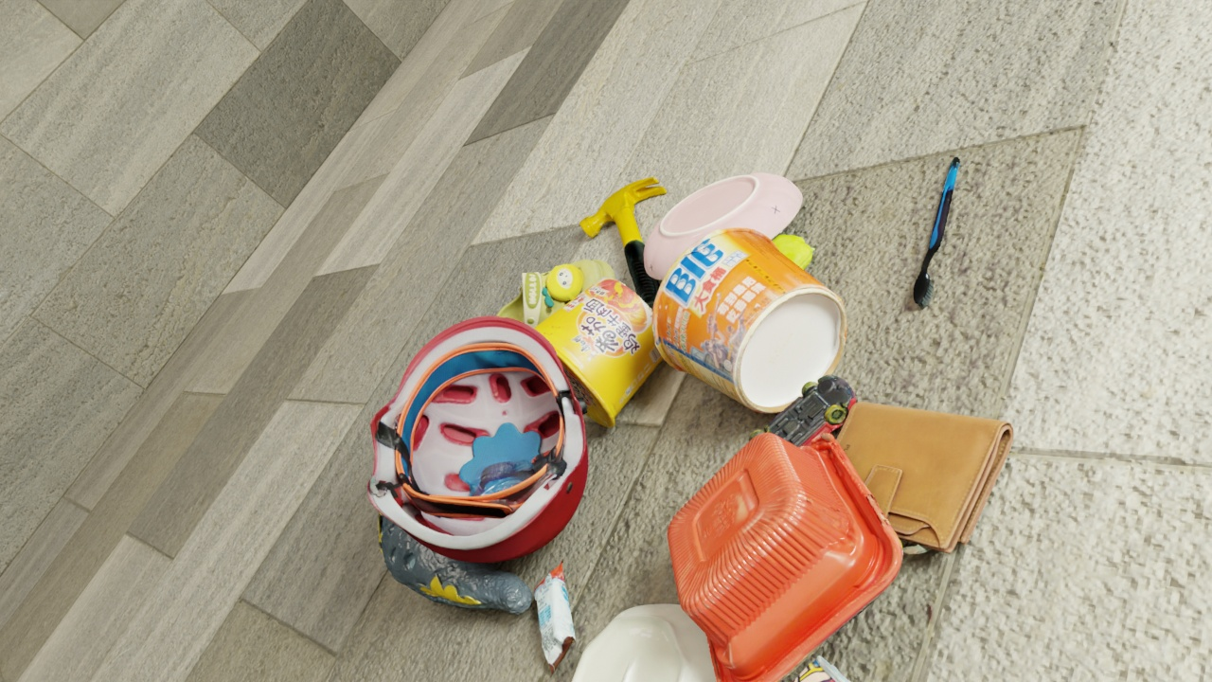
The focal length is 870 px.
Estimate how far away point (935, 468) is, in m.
0.627
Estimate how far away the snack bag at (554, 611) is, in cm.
78.9
